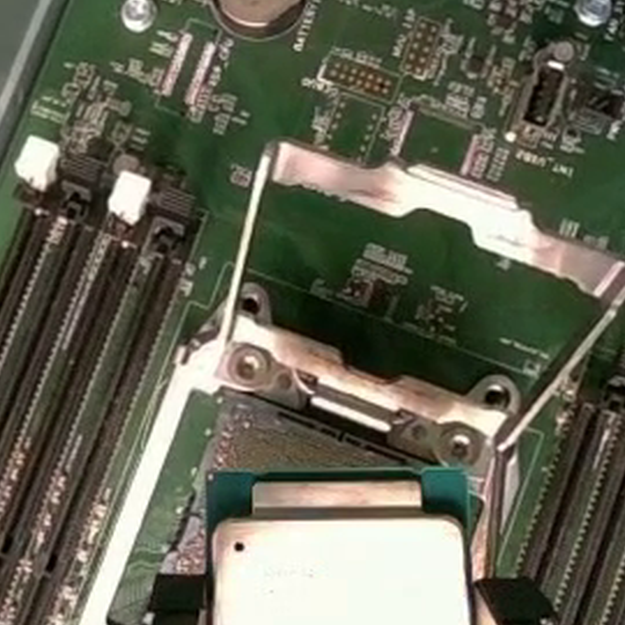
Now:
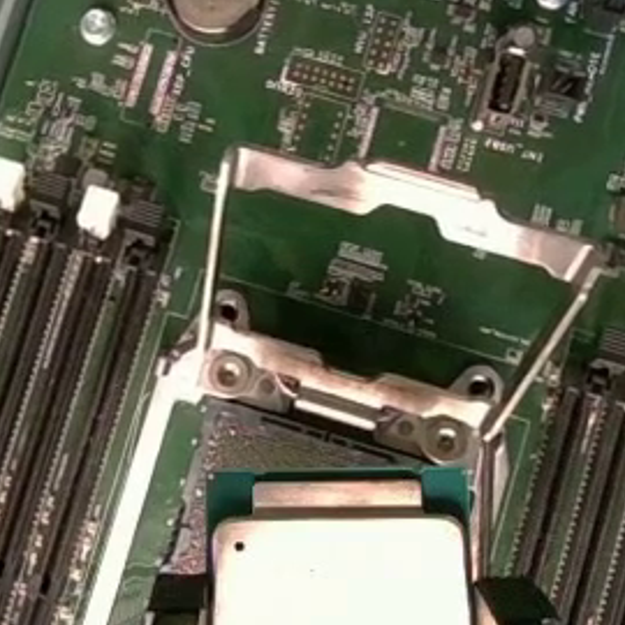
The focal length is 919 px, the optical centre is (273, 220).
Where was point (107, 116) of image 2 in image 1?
[142, 103]
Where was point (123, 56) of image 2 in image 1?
[162, 44]
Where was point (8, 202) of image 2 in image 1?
[40, 181]
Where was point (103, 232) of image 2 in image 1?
[132, 217]
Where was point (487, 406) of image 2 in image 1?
[503, 415]
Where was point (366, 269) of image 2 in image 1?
[390, 272]
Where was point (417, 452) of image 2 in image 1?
[430, 457]
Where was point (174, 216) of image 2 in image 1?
[203, 207]
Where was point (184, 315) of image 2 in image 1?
[206, 306]
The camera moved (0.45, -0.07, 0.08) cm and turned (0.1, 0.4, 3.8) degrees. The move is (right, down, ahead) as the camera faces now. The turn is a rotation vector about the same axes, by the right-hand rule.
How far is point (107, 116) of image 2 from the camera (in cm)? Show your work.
In image 1: (142, 103)
Lens distortion: small
With the camera's turn undone = (142, 103) rotated by (-0.1, -0.4, -3.8) degrees = (128, 114)
Disparity in x = 128 - 107 = 21 px
Pixels from centre = 128 - 273 = -145 px
Depth = (focal length · move right - pixels from centre · move ahead) / disparity = (919 · 0.45 - (-145) · 0.08) / 21 = (413.55 - (-11.6)) / 21 = 425.15 / 21 = 20.2 cm
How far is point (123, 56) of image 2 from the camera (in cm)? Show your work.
In image 1: (162, 44)
Lens distortion: small
With the camera's turn undone = (162, 44) rotated by (-0.1, -0.4, -3.8) degrees = (144, 53)
Disparity in x = 144 - 123 = 21 px
Pixels from centre = 144 - 273 = -129 px
Depth = (focal length · move right - pixels from centre · move ahead) / disparity = (919 · 0.45 - (-129) · 0.08) / 21 = (413.55 - (-10.32)) / 21 = 423.87 / 21 = 20.2 cm
